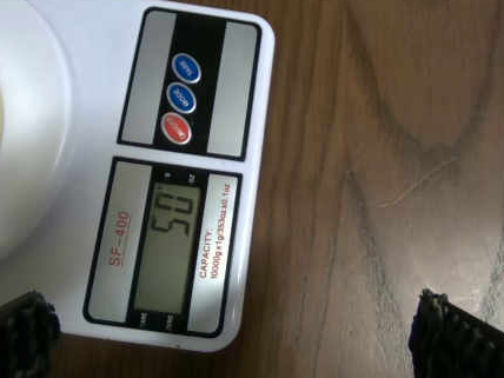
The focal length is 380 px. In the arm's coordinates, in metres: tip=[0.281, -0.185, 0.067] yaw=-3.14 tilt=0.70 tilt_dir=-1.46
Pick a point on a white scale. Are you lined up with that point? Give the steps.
White scale: at (105, 224)
Where the gripper would land if lowered vertically: (250, 303)
Gap right in the picture: about -0.059 m
Gap up in the picture: about 0.032 m
Picture right, in the arm's axes = (cos(yaw), sin(yaw)) = (cos(-3.14), sin(-3.14)) = (-1.000, -0.002)
Picture up, in the arm's axes = (-sin(yaw), cos(yaw)) = (0.002, -1.000)
Move = gap right * picture right + gap up * picture up = -0.059 * (-1.000, -0.002) + 0.032 * (0.002, -1.000) = (0.059, -0.032) m
Target = tip + move = (0.281, -0.185) + (0.059, -0.032) = (0.340, -0.217) m
Length of the move = sqrt(0.059^2 + (-0.032)^2) = 0.067 m
Lined up (within 0.02 m)? 0.067 >= 0.02, so no
